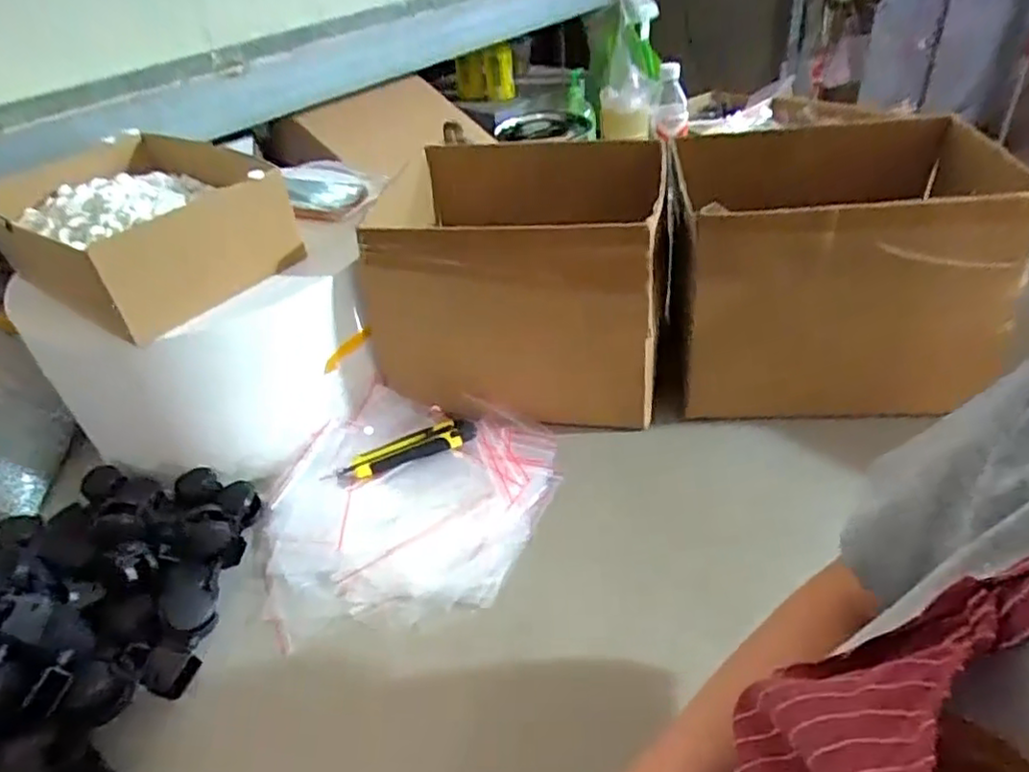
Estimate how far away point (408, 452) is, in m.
0.728
